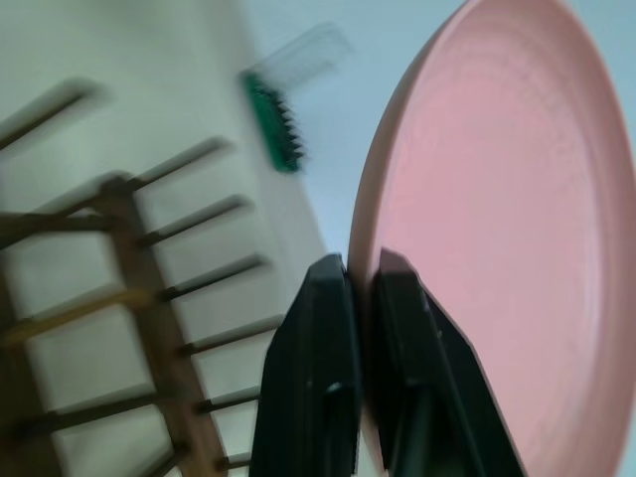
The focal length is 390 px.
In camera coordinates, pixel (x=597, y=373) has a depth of 0.19 metres.
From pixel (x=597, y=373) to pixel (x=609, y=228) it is 0.07 metres.
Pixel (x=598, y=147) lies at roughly 0.19 metres from the camera.
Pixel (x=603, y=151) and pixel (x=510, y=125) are 0.07 metres apart.
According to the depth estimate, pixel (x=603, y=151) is 0.19 metres from the camera.
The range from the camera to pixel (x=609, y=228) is 0.20 metres.
